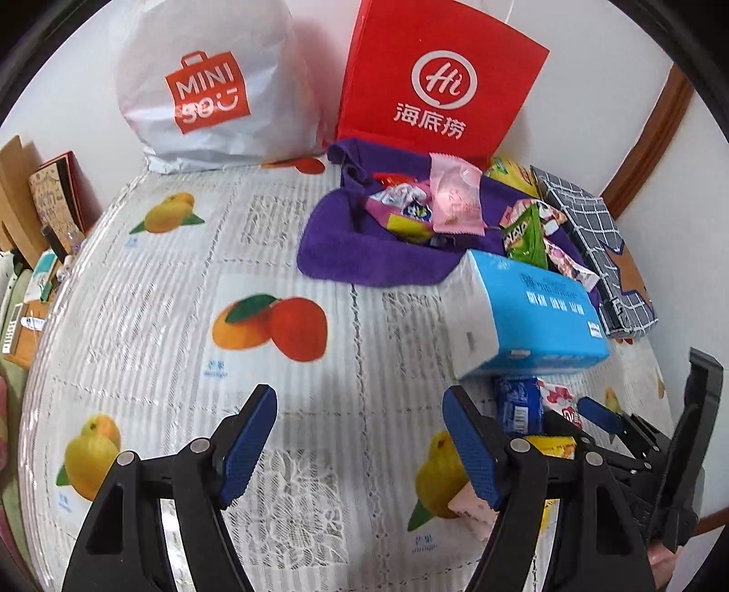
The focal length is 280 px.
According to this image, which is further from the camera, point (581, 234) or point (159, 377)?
point (581, 234)

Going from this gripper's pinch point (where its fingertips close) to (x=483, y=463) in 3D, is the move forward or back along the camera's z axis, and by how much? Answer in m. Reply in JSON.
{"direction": "back", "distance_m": 0.061}

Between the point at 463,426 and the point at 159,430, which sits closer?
the point at 463,426

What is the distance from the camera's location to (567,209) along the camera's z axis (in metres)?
0.325

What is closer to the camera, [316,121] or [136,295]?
[136,295]

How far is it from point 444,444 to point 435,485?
2.9cm

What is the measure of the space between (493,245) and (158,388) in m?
0.353

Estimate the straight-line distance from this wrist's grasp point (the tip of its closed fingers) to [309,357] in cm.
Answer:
6.2

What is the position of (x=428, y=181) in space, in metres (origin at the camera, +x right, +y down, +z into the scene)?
(0.063, -0.122, 0.229)

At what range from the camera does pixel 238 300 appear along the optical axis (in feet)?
0.635

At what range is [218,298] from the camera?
0.623 ft

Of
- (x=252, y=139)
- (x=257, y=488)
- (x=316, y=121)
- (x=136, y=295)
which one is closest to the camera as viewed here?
(x=257, y=488)

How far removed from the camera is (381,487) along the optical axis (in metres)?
0.144

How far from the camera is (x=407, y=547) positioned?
0.402ft

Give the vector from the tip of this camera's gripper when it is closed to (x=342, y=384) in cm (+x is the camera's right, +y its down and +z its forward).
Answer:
(-1.0, 0.9, 4.7)

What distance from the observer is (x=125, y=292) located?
0.564ft

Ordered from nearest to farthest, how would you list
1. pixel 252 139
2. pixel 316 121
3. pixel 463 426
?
1. pixel 463 426
2. pixel 252 139
3. pixel 316 121

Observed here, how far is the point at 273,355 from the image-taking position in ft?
0.581

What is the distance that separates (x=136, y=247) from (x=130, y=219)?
0.177ft

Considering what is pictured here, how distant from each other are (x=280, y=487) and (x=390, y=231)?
207 millimetres

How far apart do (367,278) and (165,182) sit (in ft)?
0.917

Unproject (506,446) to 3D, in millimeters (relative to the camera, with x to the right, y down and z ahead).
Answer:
(45, 40, 71)

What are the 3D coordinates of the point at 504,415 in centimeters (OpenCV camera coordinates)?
(10.4, 7.1, 17.3)

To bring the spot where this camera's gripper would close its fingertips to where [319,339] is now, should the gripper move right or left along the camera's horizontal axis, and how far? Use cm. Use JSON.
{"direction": "left", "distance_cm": 2.7}

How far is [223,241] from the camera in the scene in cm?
22.0

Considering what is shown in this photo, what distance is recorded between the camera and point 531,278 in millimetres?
189

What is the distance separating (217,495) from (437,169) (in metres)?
0.242
